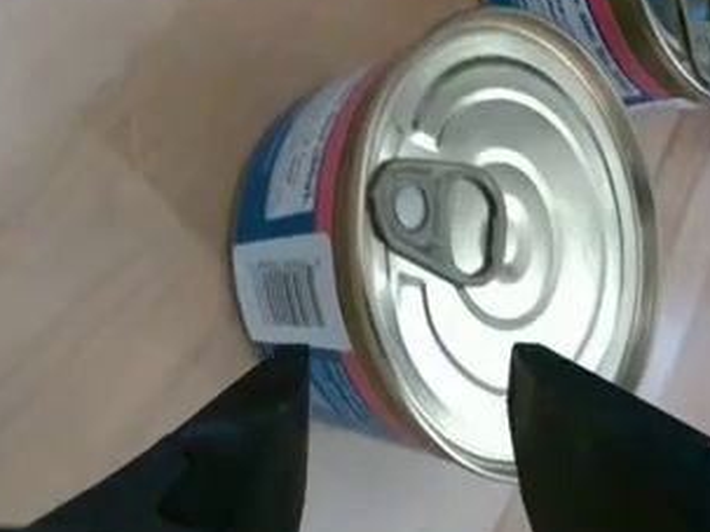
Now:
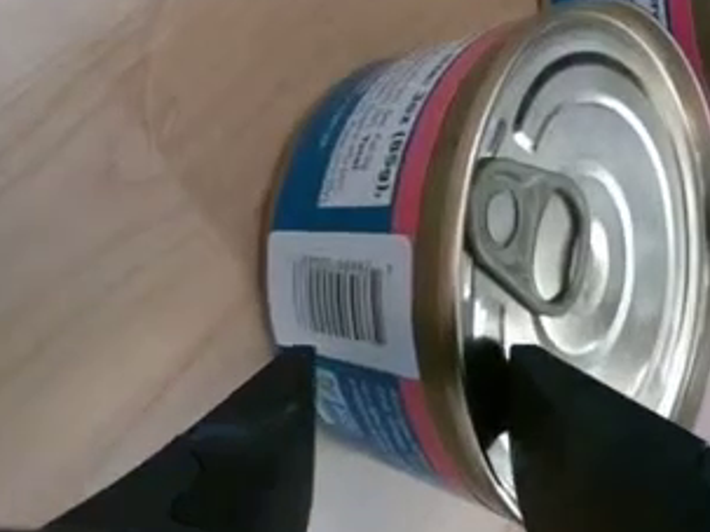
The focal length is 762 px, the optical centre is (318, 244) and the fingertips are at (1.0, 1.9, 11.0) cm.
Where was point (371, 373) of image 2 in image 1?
[321, 352]
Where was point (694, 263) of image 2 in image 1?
[627, 223]
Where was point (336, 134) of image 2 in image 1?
[275, 156]
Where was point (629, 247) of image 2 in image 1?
[552, 217]
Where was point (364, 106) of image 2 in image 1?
[295, 129]
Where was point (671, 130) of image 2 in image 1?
[580, 108]
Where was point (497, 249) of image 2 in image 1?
[410, 234]
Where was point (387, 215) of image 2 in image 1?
[312, 218]
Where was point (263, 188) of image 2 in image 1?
[229, 207]
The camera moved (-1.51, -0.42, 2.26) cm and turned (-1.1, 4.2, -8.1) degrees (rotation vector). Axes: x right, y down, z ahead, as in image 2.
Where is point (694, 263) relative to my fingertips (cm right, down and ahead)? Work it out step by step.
Match in image 1: (627, 223)
Lens distortion: small
Corrected for the turn = (627, 223) rotated by (1.1, -4.2, 8.1) degrees = (565, 248)
Disparity in x = 565 - 694 = -129 px
Pixels from centre = 565 - 318 = 247 px
Depth = (focal length × move right - pixels from centre × move ahead) / disparity = (762 × (-1.51) - 247 × 2.26) / (-129) = (-1150.62 - 558.22) / (-129) = -1708.84 / (-129) = 13.2 cm
Right of the camera = (x - centre x) × depth / focal length = (694 - 318) × 13.2 / 762 = 6.5 cm
Down from the camera = (y - centre y) × depth / focal length = (263 - 244) × 13.2 / 762 = 0.3 cm
From the fingertips = (right, down, depth) - fingertips = (6.5, 0.3, 13.2) - (1.0, 1.9, 11.0) = (5.5, -1.6, 2.2) cm
Would the fingertips close on that exact spot? no
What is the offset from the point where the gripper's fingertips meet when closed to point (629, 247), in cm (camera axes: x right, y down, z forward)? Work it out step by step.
Match in image 1: (552, 217)
Lens distortion: small
Corrected for the turn = (552, 217) rotated by (1.1, -4.2, 8.1) degrees = (495, 232)
Disparity in x = 495 - 629 = -134 px
Pixels from centre = 495 - 318 = 177 px
Depth = (focal length × move right - pixels from centre × move ahead) / disparity = (762 × (-1.51) - 177 × 2.26) / (-134) = (-1150.62 - 400.02) / (-134) = -1550.64 / (-134) = 11.6 cm
Right of the camera = (x - centre x) × depth / focal length = (629 - 318) × 11.6 / 762 = 4.7 cm
Down from the camera = (y - centre y) × depth / focal length = (247 - 244) × 11.6 / 762 = 0.0 cm
From the fingertips = (right, down, depth) - fingertips = (4.7, 0.0, 11.6) - (1.0, 1.9, 11.0) = (3.7, -1.9, 0.6) cm
Would the fingertips close on that exact spot? maybe
